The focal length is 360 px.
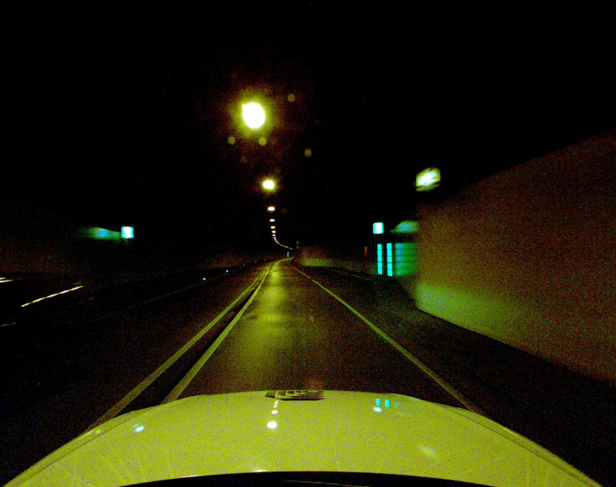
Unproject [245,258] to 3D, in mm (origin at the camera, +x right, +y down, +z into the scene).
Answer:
(-11840, 2776, 65995)

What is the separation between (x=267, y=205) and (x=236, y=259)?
28.3 meters

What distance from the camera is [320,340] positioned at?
6308 mm

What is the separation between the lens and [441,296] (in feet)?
25.5

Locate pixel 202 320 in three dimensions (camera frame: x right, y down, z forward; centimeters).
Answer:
(-256, 184, 838)

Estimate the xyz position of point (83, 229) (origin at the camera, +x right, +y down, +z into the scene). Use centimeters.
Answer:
(-858, -50, 1317)

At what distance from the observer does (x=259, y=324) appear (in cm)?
787

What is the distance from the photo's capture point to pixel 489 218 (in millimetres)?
5923

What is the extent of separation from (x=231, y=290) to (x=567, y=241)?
13091 millimetres

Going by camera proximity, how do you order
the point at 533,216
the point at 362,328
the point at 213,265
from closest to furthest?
1. the point at 533,216
2. the point at 362,328
3. the point at 213,265

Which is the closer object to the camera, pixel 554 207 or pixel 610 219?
pixel 610 219

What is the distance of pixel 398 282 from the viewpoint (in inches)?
612

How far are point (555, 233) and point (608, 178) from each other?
2.91 ft

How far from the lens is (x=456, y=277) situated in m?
7.06

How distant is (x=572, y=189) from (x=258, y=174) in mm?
12259

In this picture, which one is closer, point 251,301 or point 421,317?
point 421,317

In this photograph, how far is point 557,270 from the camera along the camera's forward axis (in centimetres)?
448

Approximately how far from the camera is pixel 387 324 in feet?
25.1

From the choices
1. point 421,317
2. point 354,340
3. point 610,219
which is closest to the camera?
point 610,219

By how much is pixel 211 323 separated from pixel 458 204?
5.76m

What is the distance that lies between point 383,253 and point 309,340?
1531cm

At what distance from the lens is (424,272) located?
8.66m

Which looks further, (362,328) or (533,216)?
(362,328)
